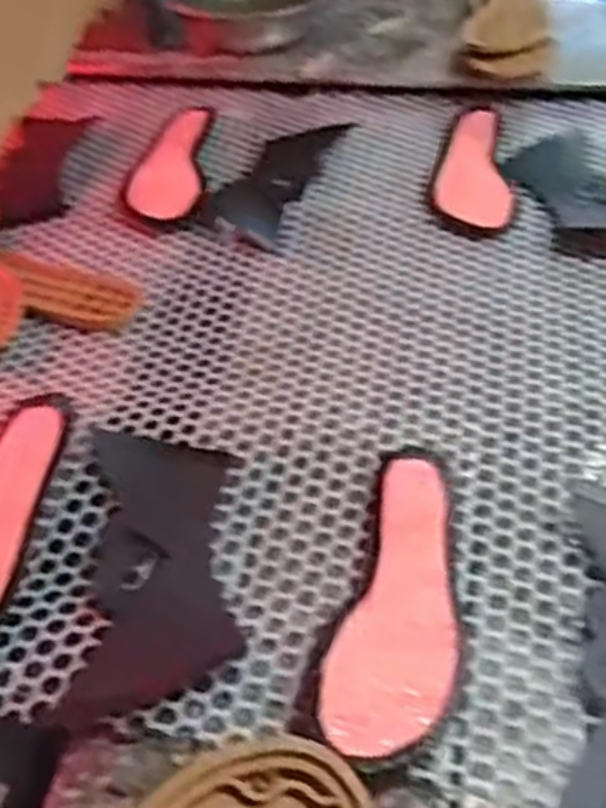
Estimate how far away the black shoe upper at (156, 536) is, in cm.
62.5
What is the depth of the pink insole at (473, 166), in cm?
97.2
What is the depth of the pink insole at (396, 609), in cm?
58.7
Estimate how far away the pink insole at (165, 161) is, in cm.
100.3
